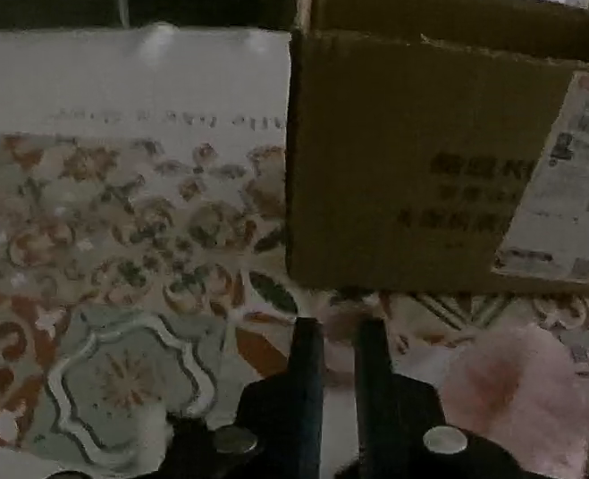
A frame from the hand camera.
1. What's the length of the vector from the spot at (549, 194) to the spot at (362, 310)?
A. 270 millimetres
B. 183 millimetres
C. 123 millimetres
C. 123 millimetres
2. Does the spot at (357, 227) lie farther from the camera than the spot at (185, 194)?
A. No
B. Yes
A. No
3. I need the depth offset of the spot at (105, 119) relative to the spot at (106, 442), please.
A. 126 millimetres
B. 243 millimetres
B. 243 millimetres
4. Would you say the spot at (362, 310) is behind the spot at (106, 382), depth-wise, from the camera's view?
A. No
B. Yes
B. Yes
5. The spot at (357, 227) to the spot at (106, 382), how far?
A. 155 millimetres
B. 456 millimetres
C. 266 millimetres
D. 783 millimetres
A. 155 millimetres
